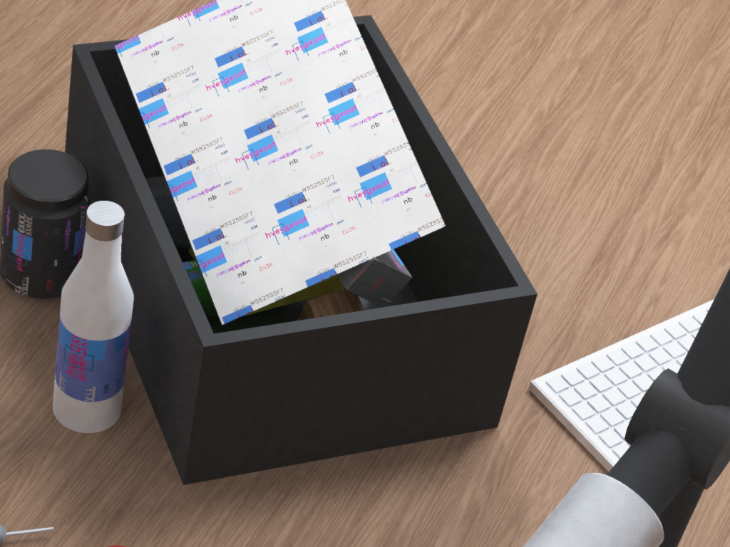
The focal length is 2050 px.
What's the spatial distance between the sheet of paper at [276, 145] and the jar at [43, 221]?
0.22 meters
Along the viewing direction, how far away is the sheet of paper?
1.81 meters
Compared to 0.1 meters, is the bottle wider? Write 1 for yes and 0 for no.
0
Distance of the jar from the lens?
1.82 meters
